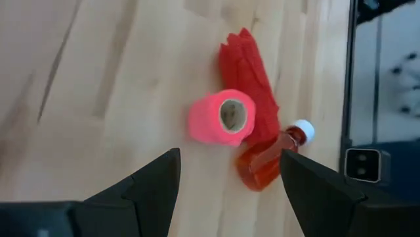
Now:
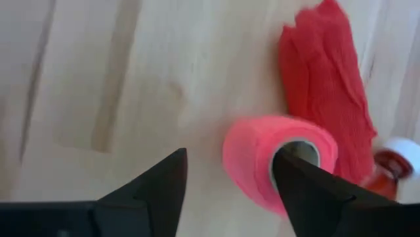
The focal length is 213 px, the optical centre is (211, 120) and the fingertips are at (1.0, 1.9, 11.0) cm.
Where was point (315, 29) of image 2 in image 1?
[238, 45]
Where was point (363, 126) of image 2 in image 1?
[270, 101]
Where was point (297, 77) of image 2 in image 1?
[230, 72]
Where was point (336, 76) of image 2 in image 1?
[251, 71]
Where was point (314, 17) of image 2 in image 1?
[237, 38]
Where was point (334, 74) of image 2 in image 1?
[250, 70]
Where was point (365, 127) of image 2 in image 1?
[272, 102]
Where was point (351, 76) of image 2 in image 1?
[259, 71]
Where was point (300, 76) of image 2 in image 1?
[232, 71]
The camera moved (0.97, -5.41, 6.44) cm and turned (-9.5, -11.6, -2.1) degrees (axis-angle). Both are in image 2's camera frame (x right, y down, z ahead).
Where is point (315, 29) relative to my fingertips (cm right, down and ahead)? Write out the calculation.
Same point in image 1: (238, 45)
Lens distortion: small
With the camera's turn undone = (238, 45) rotated by (9.5, 11.6, 2.1) degrees = (292, -1)
Shift in y = -1 - 29 = -30 px
Pixels from centre = -1 - 120 = -121 px
Depth = (focal length * move down - pixels from centre * move ahead) / shift = (213 * (-5.41) - (-121) * 6.44) / (-30) = (-1152.33 - (-779.24)) / (-30) = -373.09 / (-30) = 12.4 cm
Right of the camera = (x - centre x) * depth / focal length = (315 - 211) * 12.4 / 213 = 6.1 cm
Down from the camera = (y - centre y) * depth / focal length = (29 - 120) * 12.4 / 213 = -5.3 cm
From the fingertips = (right, down, depth) - fingertips = (6.1, -5.3, 12.4) - (1.0, 1.9, 11.0) = (5.1, -7.2, 1.4) cm
Between the fingers? no
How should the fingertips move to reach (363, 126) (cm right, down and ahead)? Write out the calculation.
Same point in image 1: (270, 101)
Lens distortion: small
With the camera's turn undone = (270, 101) rotated by (9.5, 11.6, 2.1) degrees = (324, 65)
Shift in y = 65 - 126 = -61 px
Pixels from centre = 65 - 120 = -55 px
Depth = (focal length * move down - pixels from centre * move ahead) / shift = (213 * (-5.41) - (-55) * 6.44) / (-61) = (-1152.33 - (-354.2)) / (-61) = -798.13 / (-61) = 13.1 cm
Right of the camera = (x - centre x) * depth / focal length = (363 - 211) * 13.1 / 213 = 9.3 cm
Down from the camera = (y - centre y) * depth / focal length = (126 - 120) * 13.1 / 213 = 0.4 cm
From the fingertips = (right, down, depth) - fingertips = (9.3, 0.4, 13.1) - (1.0, 1.9, 11.0) = (8.3, -1.5, 2.1) cm
Between the fingers? no
